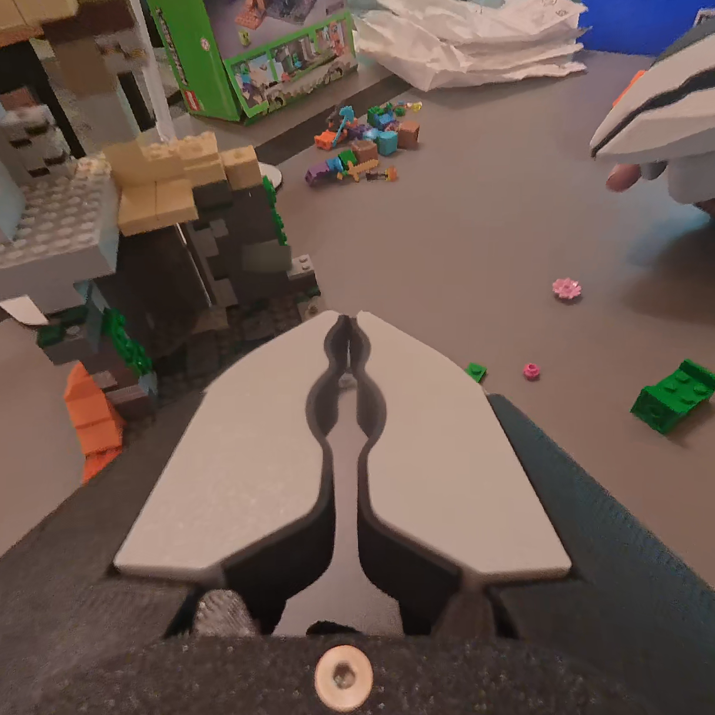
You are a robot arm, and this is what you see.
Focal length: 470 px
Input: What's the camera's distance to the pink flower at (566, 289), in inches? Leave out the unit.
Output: 10.3
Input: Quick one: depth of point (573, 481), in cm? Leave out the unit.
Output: 7.8
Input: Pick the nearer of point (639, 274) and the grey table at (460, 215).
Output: point (639, 274)
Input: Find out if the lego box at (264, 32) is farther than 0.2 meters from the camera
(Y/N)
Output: Y
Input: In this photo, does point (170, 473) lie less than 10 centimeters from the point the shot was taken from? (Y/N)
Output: Y
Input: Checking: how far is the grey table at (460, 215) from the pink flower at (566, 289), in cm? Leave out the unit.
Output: 10.3
